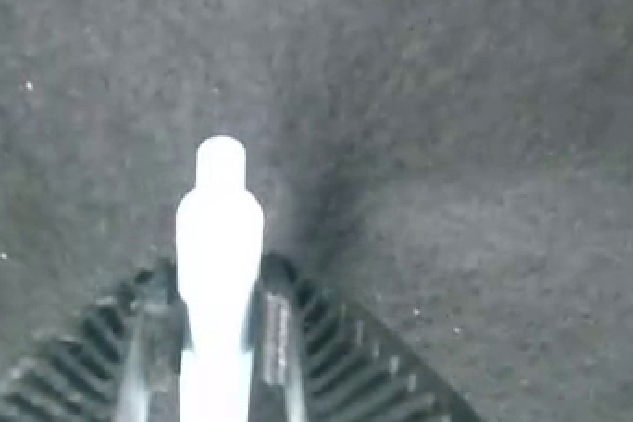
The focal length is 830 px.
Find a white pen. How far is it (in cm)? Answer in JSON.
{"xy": [221, 217], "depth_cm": 12.1}
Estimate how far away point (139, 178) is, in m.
0.139
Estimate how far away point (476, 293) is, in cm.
14.6
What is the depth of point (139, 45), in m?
0.129
